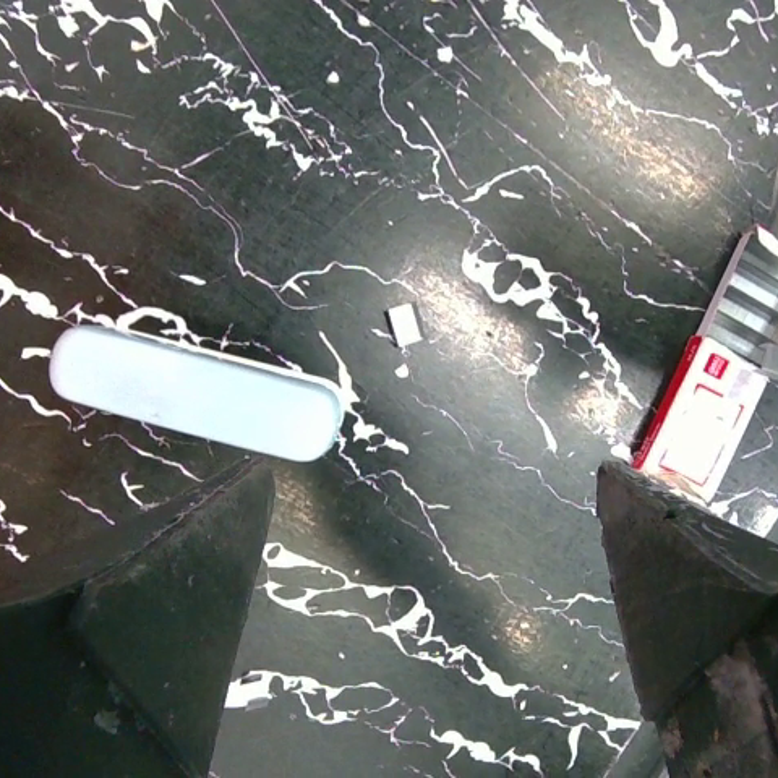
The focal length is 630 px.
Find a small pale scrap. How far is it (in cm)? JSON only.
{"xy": [406, 328], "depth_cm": 27.6}
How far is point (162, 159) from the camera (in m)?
0.256
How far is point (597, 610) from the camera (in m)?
0.302
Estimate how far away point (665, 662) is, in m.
0.106
